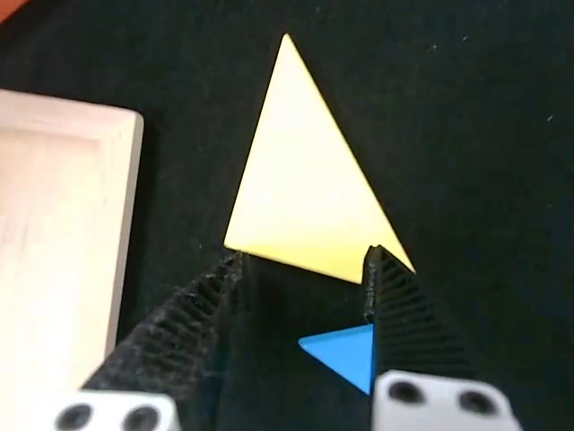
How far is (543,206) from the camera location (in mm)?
144

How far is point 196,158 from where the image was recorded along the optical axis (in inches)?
5.34

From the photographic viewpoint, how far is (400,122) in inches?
5.52

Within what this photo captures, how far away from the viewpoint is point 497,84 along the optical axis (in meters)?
0.143

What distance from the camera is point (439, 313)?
0.323ft

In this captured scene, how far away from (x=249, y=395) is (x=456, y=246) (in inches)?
3.44

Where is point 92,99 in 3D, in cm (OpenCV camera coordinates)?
(-6.1, -3.6, 13.3)

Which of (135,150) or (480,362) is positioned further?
(135,150)

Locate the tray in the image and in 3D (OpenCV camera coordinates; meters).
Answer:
(54,225), at (-0.073, 0.005, 0.132)

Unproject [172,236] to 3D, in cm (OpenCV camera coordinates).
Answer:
(-3.6, 0.9, 13.5)

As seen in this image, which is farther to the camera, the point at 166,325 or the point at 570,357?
the point at 570,357

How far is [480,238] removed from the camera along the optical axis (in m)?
0.143

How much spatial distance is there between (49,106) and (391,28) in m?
0.116

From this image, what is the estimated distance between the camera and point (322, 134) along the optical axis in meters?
0.136

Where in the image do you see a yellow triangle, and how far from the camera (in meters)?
(309, 180), 0.136 meters

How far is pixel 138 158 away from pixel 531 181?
0.444 feet

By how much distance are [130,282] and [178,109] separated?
59mm

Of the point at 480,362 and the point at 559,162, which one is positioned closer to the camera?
the point at 480,362

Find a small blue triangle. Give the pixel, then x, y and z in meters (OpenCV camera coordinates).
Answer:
(345, 355), at (0.021, 0.048, 0.134)

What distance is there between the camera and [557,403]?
146 millimetres
